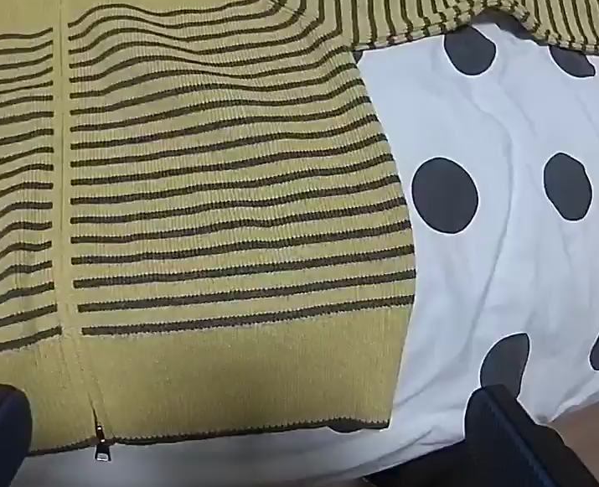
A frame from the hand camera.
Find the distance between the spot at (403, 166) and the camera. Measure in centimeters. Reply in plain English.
The spot at (403, 166) lies at roughly 40.2 cm from the camera.
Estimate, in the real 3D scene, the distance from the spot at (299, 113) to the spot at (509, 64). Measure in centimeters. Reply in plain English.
The spot at (299, 113) and the spot at (509, 64) sit about 23.0 cm from each other.
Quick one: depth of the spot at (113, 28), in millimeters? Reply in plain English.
The depth of the spot at (113, 28) is 396 mm.
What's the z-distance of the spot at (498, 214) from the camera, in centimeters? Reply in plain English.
Measured from the camera, the spot at (498, 214) is 40.4 cm away.
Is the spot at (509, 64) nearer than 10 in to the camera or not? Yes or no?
no
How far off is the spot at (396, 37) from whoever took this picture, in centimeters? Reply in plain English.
The distance from the camera to the spot at (396, 37) is 44.0 cm.
